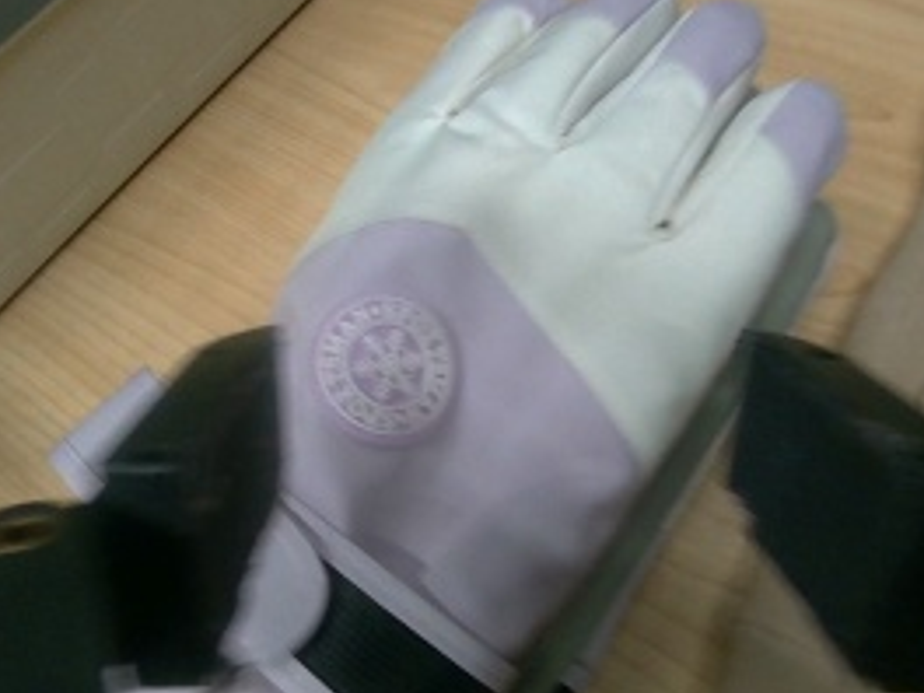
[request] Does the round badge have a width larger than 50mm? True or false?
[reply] False
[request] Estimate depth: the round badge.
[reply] ~148mm
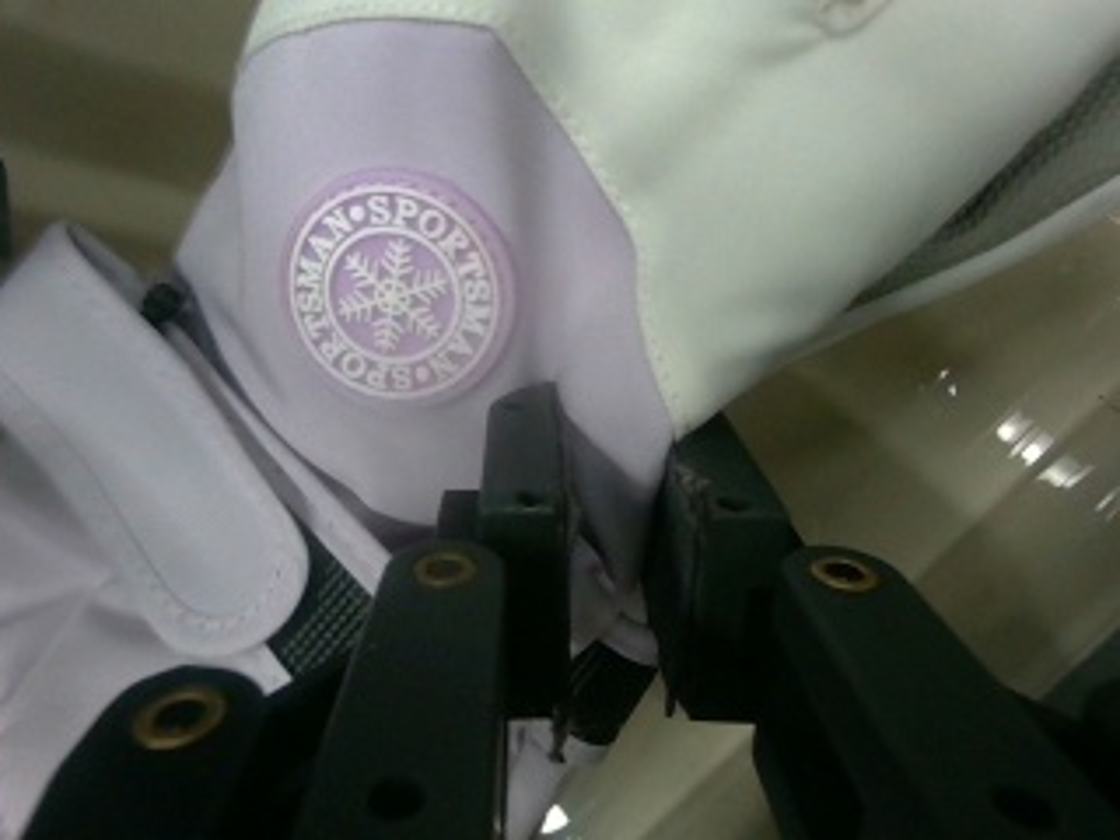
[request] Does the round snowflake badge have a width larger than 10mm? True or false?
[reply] True
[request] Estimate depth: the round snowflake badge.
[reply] ~80mm
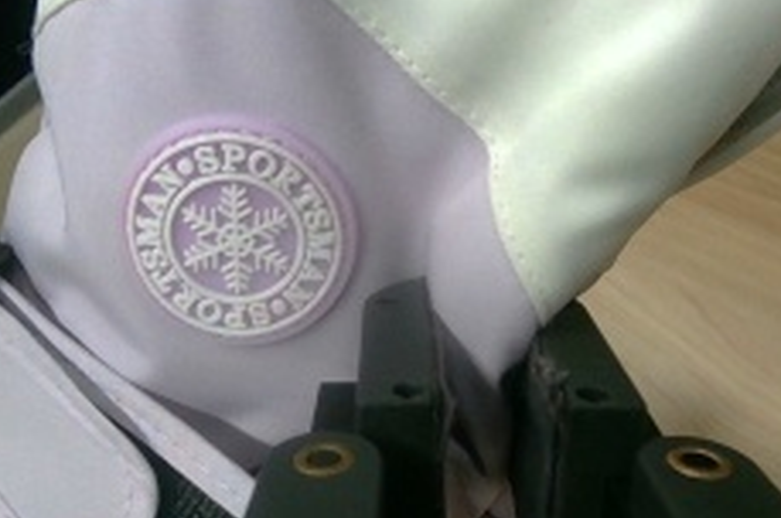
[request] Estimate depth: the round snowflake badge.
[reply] ~83mm
